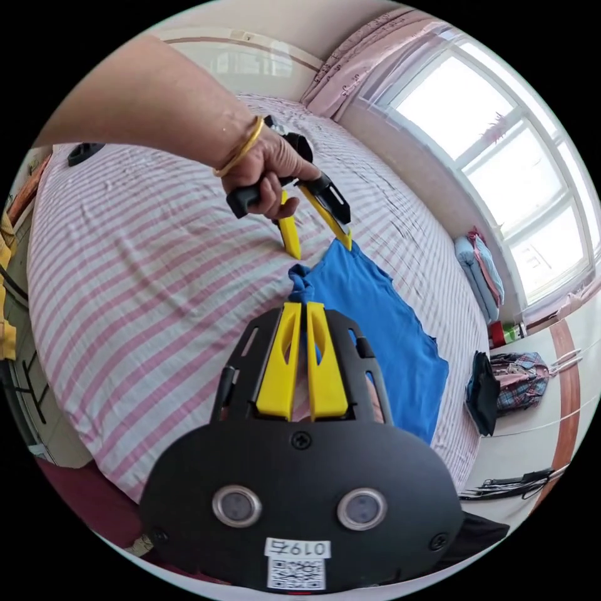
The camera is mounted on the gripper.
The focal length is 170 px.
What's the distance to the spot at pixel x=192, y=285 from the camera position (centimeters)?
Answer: Roughly 27.8 centimeters
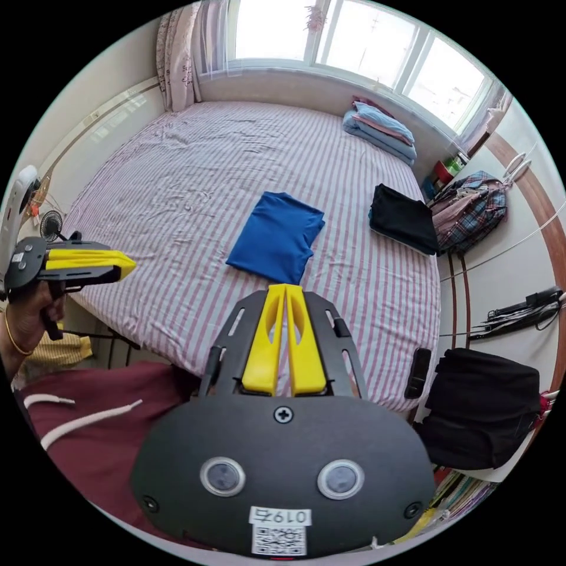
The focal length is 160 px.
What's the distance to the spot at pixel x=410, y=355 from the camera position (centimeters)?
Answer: Roughly 58.1 centimeters
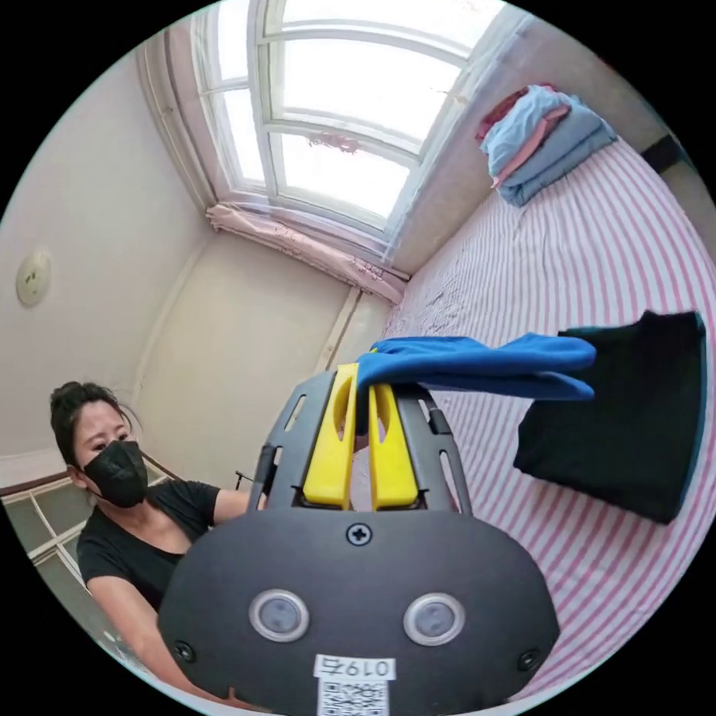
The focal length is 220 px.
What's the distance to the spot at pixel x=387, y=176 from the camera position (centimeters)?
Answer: Roughly 178.9 centimeters
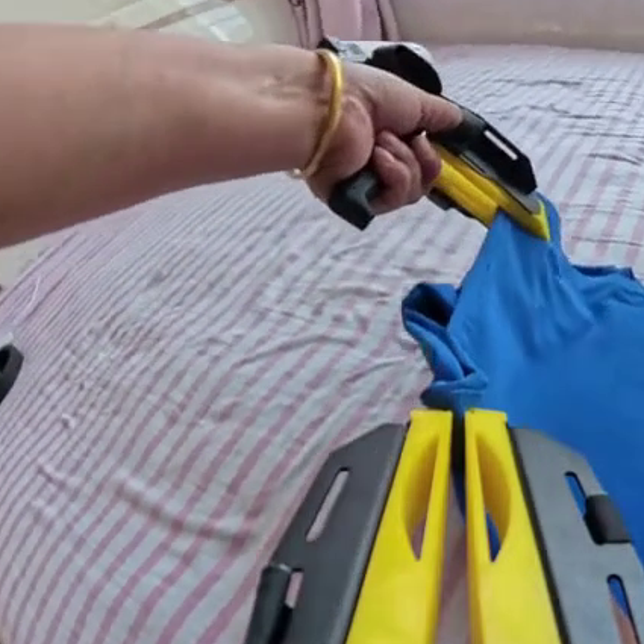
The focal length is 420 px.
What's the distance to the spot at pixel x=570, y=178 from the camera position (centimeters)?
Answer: Roughly 65.0 centimeters
